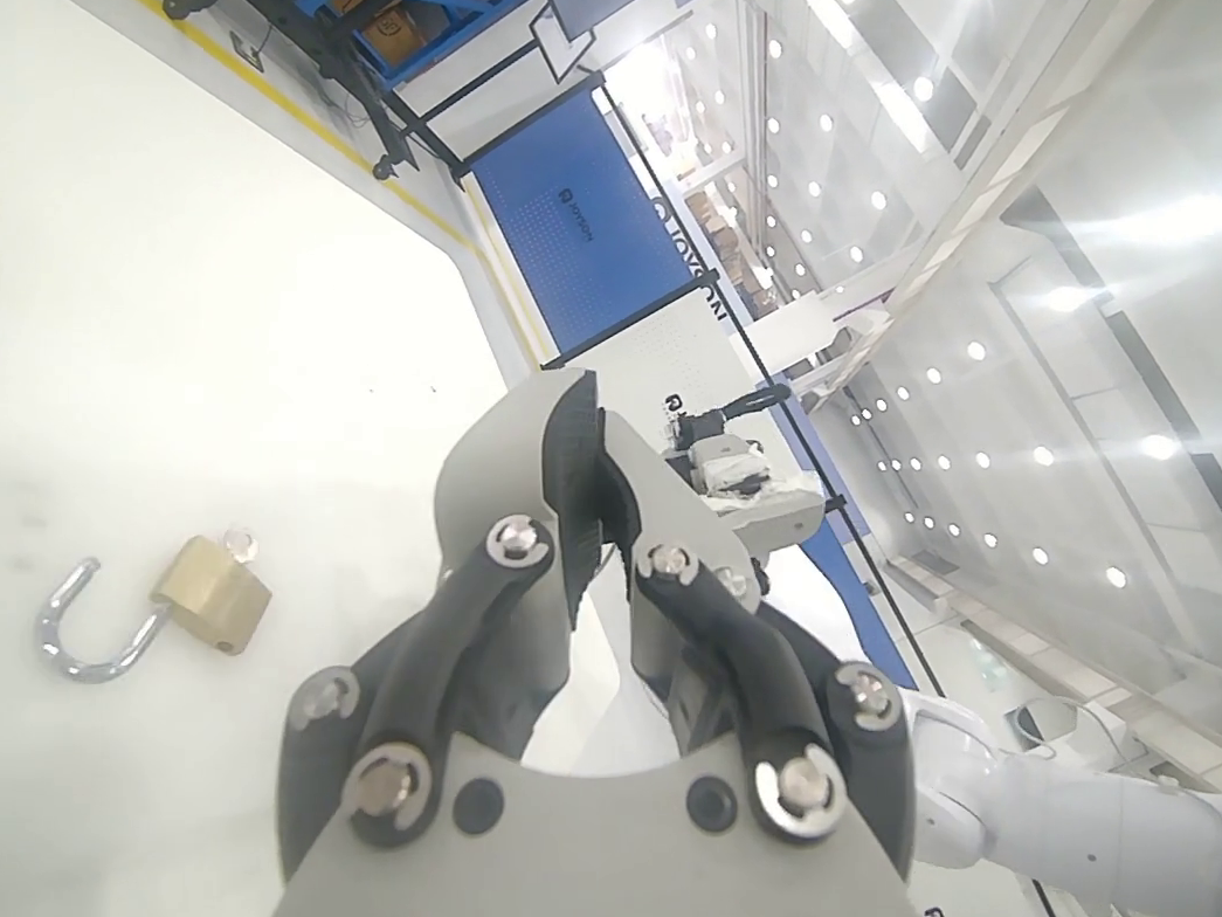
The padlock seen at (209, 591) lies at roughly 23.9 cm from the camera.
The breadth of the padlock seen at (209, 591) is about 4.7 cm.
